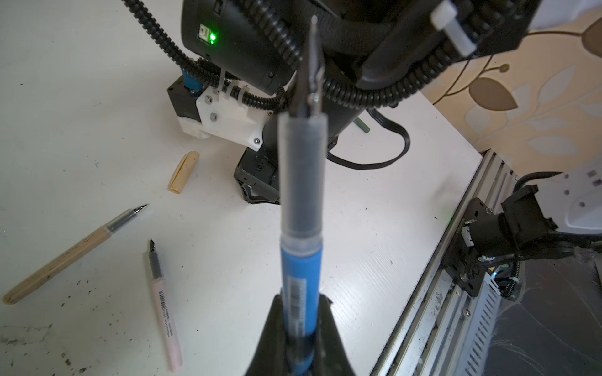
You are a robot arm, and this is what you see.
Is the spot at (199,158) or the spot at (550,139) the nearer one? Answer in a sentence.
Measured from the camera, the closer of the spot at (199,158) and the spot at (550,139) is the spot at (199,158).
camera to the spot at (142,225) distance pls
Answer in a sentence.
From where the picture was taken, the spot at (142,225) is about 0.239m away.
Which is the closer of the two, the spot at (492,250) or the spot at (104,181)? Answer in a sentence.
Comparing the spot at (492,250) with the spot at (104,181), the nearer to the camera is the spot at (104,181).
